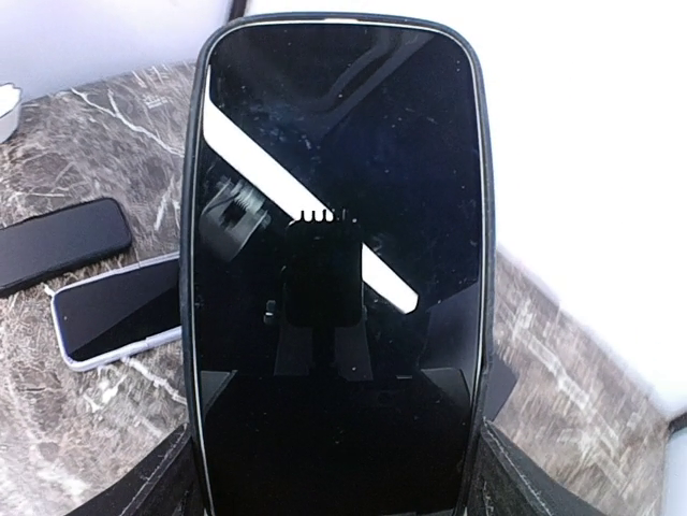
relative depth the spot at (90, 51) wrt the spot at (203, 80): 38.9 centimeters
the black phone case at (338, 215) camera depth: 8.3 centimeters
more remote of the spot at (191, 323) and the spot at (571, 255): the spot at (571, 255)
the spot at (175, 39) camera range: 59.6 centimeters
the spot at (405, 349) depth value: 8.4 centimeters
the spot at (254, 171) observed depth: 8.2 centimeters
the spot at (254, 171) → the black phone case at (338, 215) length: 2.2 centimeters
